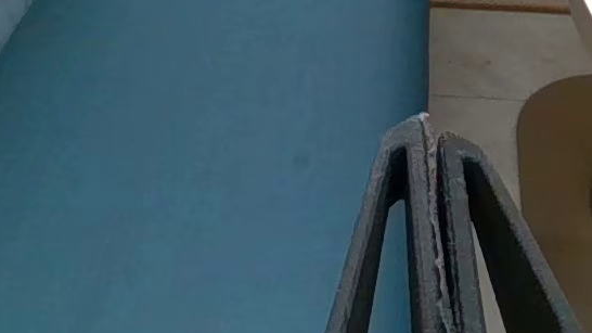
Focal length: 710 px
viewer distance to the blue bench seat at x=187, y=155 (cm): 67.7
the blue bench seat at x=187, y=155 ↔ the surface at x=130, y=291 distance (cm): 15.0
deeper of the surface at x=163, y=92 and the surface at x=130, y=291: surface at x=163, y=92
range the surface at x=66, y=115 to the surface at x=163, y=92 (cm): 9.5
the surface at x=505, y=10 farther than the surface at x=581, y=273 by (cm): 49.1
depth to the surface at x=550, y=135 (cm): 124.5
